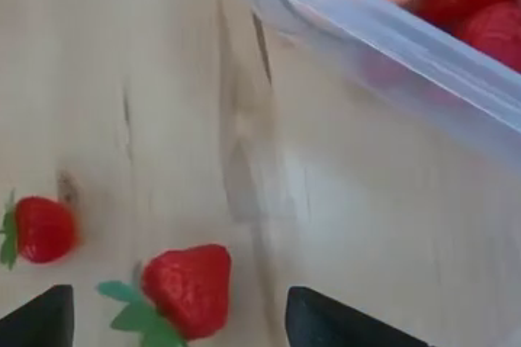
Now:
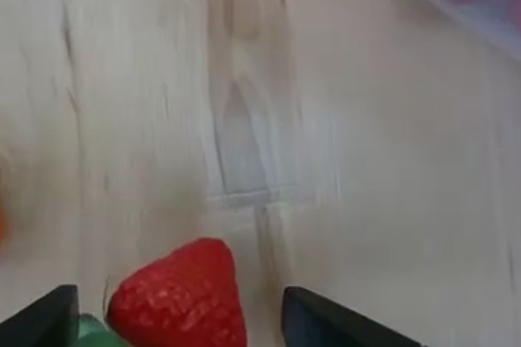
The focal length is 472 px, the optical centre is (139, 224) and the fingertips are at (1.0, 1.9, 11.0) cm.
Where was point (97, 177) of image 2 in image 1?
[144, 202]
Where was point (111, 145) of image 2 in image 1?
[153, 182]
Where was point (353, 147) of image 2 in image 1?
[320, 184]
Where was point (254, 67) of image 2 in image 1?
[251, 131]
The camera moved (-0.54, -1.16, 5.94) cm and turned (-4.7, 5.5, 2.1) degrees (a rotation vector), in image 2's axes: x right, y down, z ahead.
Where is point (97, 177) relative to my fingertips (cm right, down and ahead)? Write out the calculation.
Same point in image 1: (144, 202)
Lens distortion: small
Corrected for the turn = (144, 202) rotated by (4.7, -5.5, -2.1) degrees = (97, 163)
Shift in y = 163 − 177 = -14 px
Pixels from centre = 163 − 224 = -61 px
Depth = (focal length × move down − pixels from centre × move ahead) ÷ shift = (472 × (-1.16) − (-61) × 5.94) ÷ (-14) = (-547.52 − (-362.34)) ÷ (-14) = -185.18 ÷ (-14) = 13.2 cm
Right of the camera = (x − centre x) × depth ÷ focal length = (97 − 139) × 13.2 ÷ 472 = -1.2 cm
Down from the camera = (y − centre y) × depth ÷ focal length = (177 − 224) × 13.2 ÷ 472 = -1.3 cm
Offset = (right, down, depth) − fingertips = (-1.2, -1.3, 13.2) − (1.0, 1.9, 11.0) = (-2.2, -3.2, 2.2) cm
Between the fingers? no
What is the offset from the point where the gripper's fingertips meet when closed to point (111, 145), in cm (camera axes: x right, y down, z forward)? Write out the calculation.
Same point in image 1: (153, 182)
Lens distortion: small
Corrected for the turn = (153, 182) rotated by (4.7, -5.5, -2.1) degrees = (105, 143)
Shift in x = 105 − 111 = -6 px, too small to triangulate
Depth by eye ≈ 12.4 cm
Right of the camera = (x − centre x) × depth ÷ focal length = (111 − 139) × 12.4 ÷ 472 = -0.7 cm
Down from the camera = (y − centre y) × depth ÷ focal length = (145 − 224) × 12.4 ÷ 472 = -2.1 cm
Offset = (right, down, depth) − fingertips = (-0.7, -2.1, 12.4) − (1.0, 1.9, 11.0) = (-1.7, -4.0, 1.4) cm
Between the fingers? no
